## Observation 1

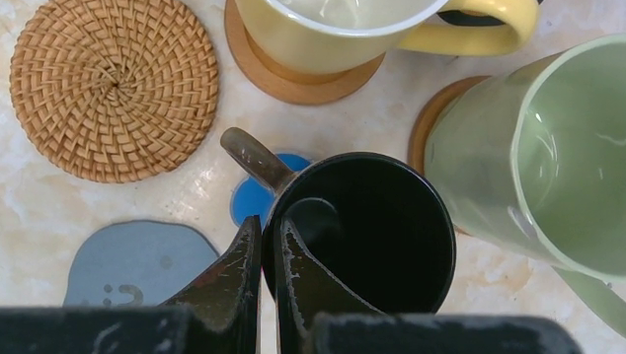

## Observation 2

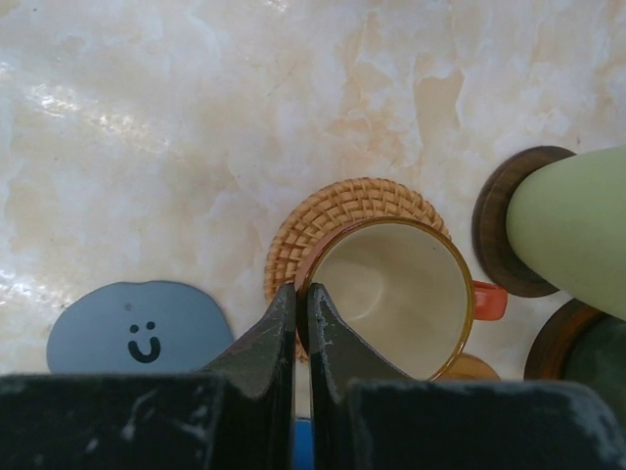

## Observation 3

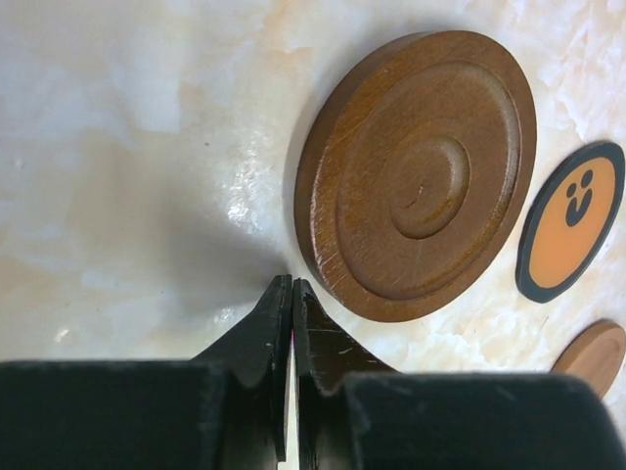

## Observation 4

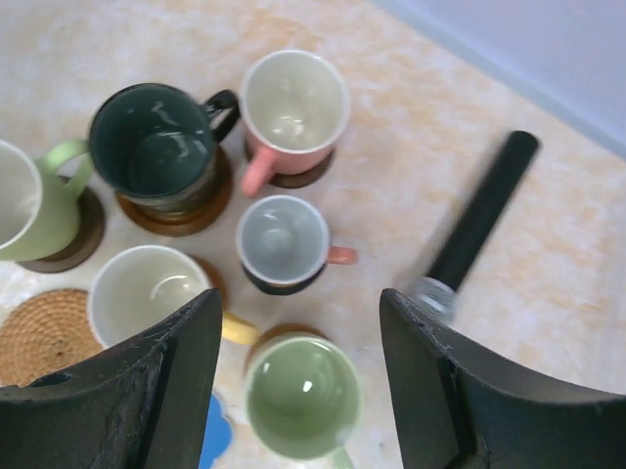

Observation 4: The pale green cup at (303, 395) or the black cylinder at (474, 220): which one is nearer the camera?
The pale green cup.
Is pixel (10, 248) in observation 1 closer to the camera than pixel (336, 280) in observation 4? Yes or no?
Yes.
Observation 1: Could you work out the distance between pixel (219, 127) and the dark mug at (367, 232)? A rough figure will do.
10 cm.
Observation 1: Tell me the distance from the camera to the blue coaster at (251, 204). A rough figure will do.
23 cm.
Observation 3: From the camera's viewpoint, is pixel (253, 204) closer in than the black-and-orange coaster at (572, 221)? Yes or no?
Yes.
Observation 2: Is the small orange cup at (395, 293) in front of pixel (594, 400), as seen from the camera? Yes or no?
No.
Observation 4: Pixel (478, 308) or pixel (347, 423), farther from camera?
Pixel (478, 308).
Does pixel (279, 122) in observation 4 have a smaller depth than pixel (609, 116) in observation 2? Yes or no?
No.
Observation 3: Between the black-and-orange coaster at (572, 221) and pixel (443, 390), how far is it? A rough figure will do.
24 cm.
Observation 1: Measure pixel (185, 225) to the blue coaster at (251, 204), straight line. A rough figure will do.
4 cm.
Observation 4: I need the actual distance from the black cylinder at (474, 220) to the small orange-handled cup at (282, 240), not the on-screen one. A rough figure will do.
19 cm.
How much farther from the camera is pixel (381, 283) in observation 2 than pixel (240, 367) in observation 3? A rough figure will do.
11 cm.
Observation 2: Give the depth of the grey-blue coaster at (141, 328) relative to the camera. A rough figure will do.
20 cm.
